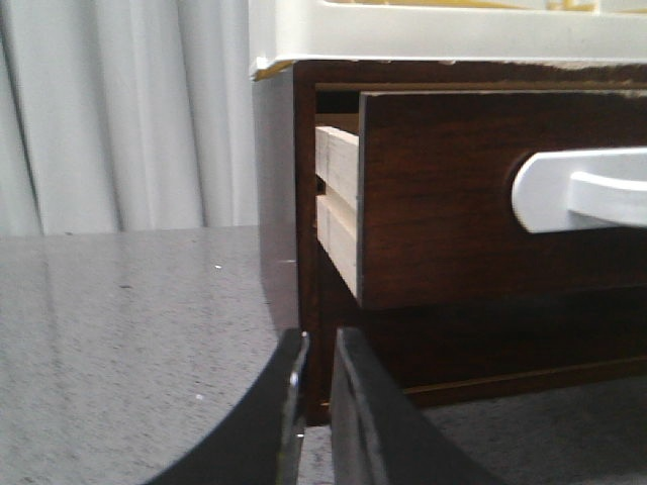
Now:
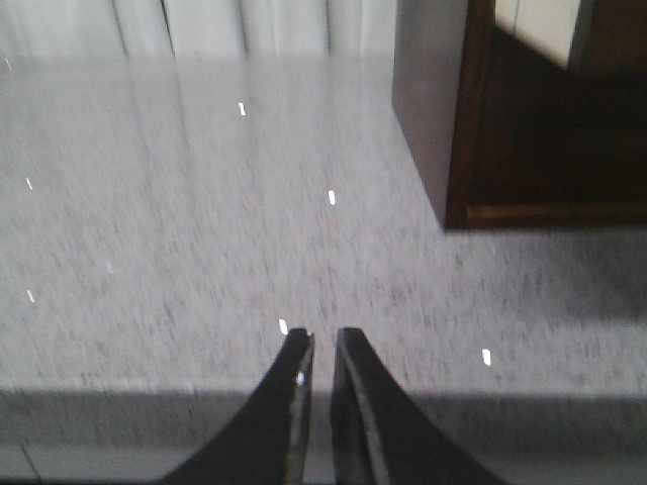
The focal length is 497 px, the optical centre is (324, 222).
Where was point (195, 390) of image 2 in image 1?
out of view
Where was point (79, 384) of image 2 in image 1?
out of view
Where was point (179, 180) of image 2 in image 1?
[38, 393]
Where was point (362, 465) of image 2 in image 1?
on the gripper
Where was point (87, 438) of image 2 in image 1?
out of view
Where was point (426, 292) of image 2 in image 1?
out of view
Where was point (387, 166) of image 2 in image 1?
[254, 354]
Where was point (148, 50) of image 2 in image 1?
[14, 234]
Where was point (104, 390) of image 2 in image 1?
out of view
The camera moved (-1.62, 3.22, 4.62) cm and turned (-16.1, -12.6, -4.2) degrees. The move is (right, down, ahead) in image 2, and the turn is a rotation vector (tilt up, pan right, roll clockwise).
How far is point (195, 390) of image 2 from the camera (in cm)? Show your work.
Same point in image 1: out of view, so can't triangulate
Depth by eye ≈ 20.1 cm
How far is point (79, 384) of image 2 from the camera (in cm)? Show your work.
Same point in image 1: out of view, so can't triangulate
Depth by eye ≈ 20.5 cm
